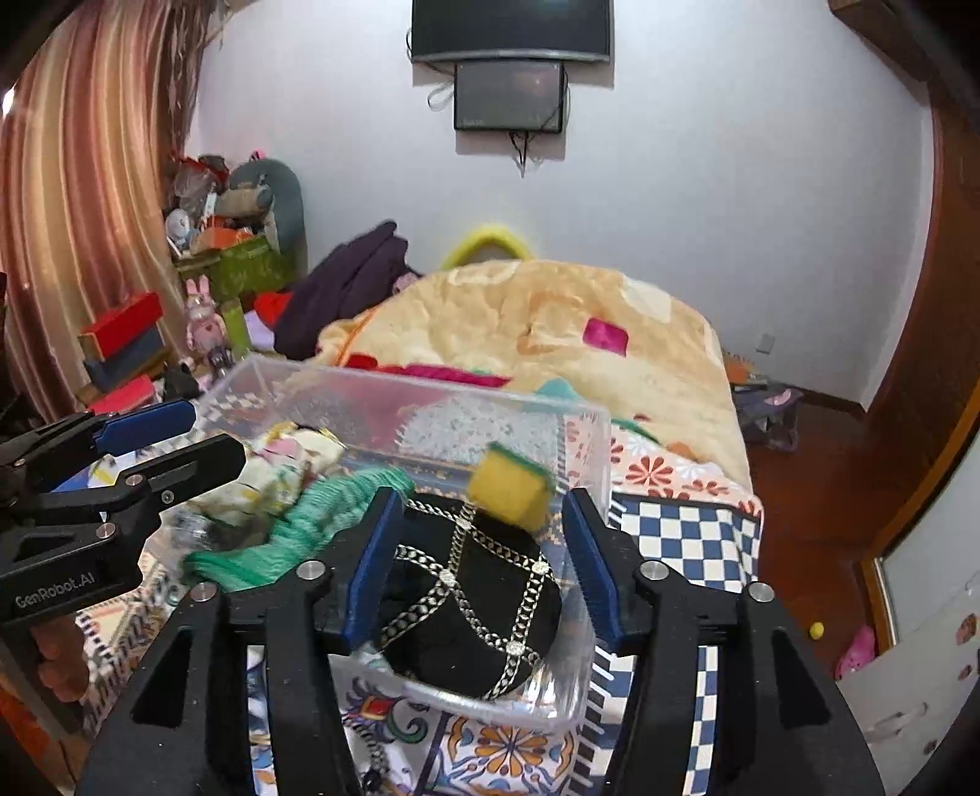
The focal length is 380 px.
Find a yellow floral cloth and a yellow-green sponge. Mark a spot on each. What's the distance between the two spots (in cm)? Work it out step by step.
Yellow floral cloth: at (276, 472), depth ≈ 15.7 cm
Yellow-green sponge: at (509, 490), depth ≈ 17.2 cm
Offset across the image ≈ 10.8 cm
Depth offset = 17.2 - 15.7 = 1.5 cm
Straight-line distance = sqrt(offset across the image^2 + depth offset^2) = sqrt(10.8^2 + 1.5^2) = 10.9 cm
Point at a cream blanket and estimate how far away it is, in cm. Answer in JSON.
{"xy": [539, 313], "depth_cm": 69.4}
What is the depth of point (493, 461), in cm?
17.6
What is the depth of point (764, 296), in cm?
124.0
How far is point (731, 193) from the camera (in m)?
1.04
